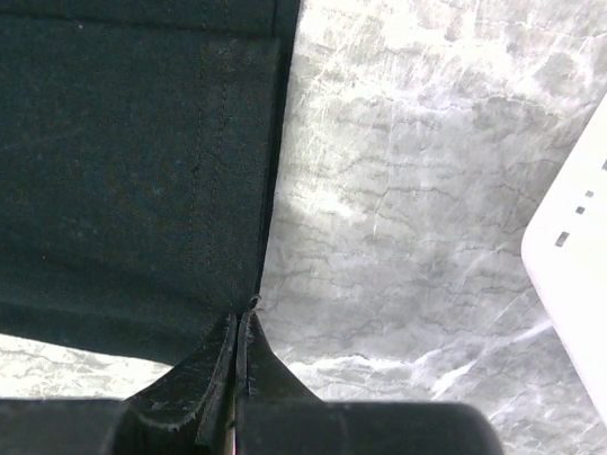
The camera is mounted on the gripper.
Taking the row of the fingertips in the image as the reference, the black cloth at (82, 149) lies above it.
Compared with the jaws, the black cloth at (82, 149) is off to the left.
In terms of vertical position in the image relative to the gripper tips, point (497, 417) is further down.
